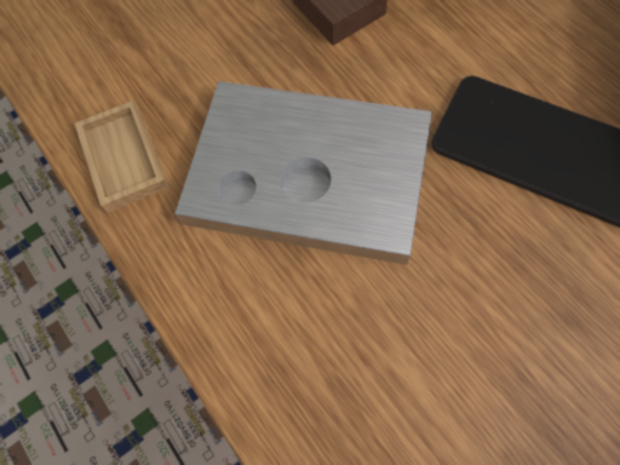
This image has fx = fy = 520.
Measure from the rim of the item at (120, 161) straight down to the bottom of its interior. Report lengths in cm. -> 0.8
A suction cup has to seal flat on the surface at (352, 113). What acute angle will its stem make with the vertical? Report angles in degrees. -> 0
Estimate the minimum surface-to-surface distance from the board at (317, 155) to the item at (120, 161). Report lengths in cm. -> 1.8
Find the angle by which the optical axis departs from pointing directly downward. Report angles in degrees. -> 22
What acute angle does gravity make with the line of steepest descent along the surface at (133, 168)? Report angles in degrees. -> 90
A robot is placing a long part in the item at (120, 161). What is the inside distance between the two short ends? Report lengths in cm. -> 6.8
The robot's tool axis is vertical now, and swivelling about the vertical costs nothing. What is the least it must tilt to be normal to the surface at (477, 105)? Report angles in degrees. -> 0
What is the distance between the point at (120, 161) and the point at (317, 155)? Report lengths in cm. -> 15.3
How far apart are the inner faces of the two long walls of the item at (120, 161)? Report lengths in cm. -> 3.9
